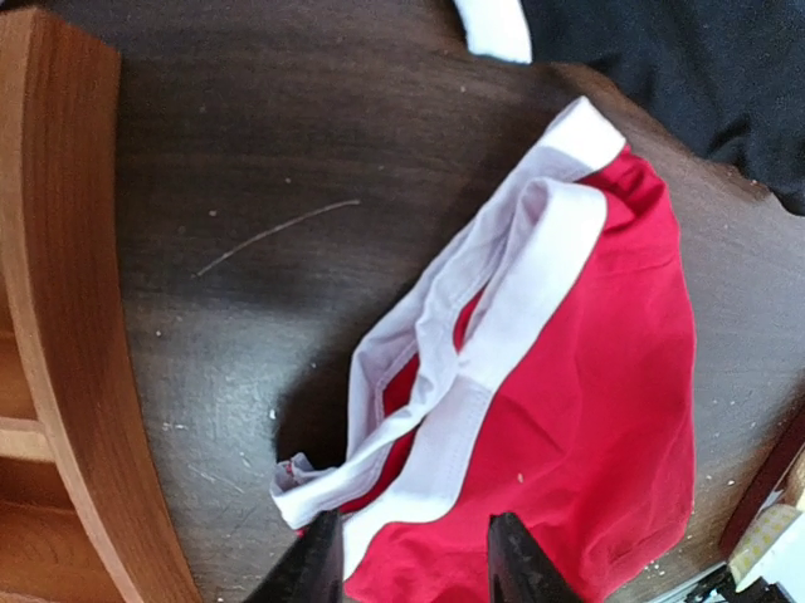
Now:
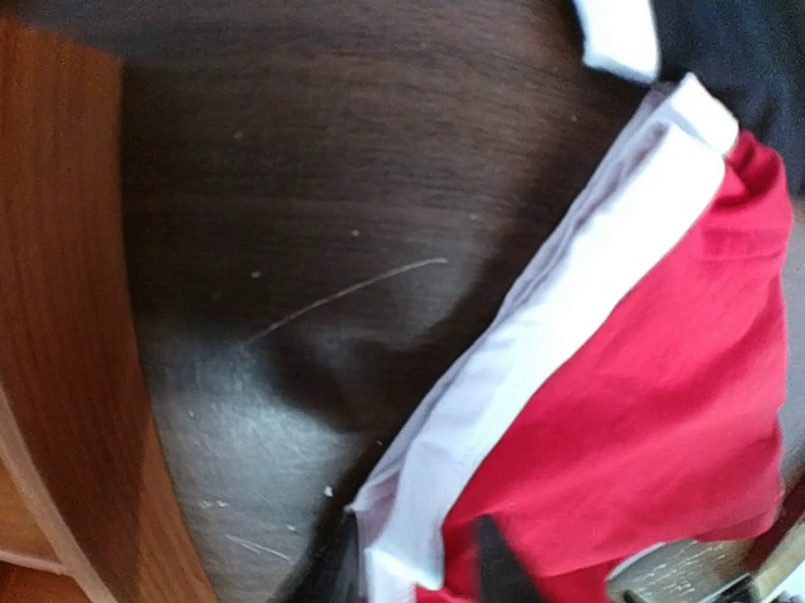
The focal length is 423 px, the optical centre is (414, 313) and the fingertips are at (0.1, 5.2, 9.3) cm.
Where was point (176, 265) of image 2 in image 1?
[152, 207]
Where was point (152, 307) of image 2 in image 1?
[132, 241]
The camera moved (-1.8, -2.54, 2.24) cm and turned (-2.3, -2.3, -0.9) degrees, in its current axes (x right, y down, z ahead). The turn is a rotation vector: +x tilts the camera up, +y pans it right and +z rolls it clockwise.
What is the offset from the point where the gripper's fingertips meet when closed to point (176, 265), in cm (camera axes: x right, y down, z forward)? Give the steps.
In image 1: (152, 207)
Lens distortion: too large to triangulate
Estimated depth ≈ 8.3 cm
Right of the camera ≈ -5.3 cm
Down from the camera ≈ -1.1 cm
From the fingertips = (right, down, depth) - fingertips = (-5.3, -1.1, 8.3) - (0.1, 5.2, 9.3) = (-5.4, -6.3, -1.0) cm
Between the fingers? no
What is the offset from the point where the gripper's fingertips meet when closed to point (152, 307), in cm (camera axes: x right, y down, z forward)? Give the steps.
In image 1: (132, 241)
Lens distortion: too large to triangulate
Estimated depth ≈ 8.5 cm
Right of the camera ≈ -6.0 cm
Down from the camera ≈ -0.1 cm
From the fingertips = (right, down, depth) - fingertips = (-6.0, -0.1, 8.5) - (0.1, 5.2, 9.3) = (-6.1, -5.3, -0.8) cm
Between the fingers? no
